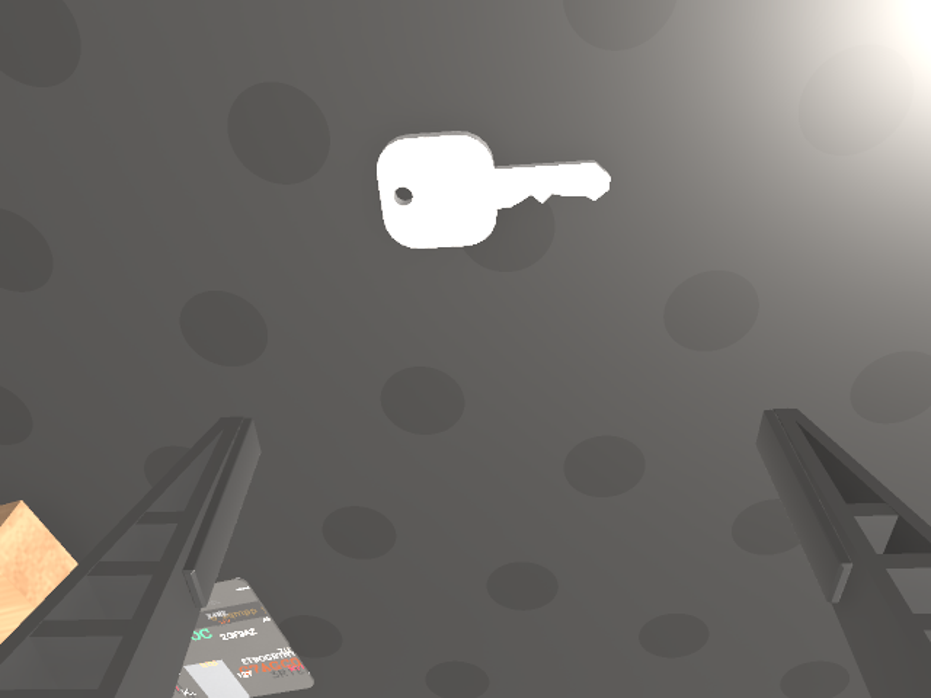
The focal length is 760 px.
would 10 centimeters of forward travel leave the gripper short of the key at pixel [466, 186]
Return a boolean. false
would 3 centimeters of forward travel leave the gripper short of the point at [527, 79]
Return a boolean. true
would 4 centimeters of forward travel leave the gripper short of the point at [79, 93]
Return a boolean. true
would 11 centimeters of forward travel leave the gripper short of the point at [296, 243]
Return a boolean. false
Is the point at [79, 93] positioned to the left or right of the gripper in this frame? left
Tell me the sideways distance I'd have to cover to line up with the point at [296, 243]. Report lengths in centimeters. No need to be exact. left: 4 centimeters
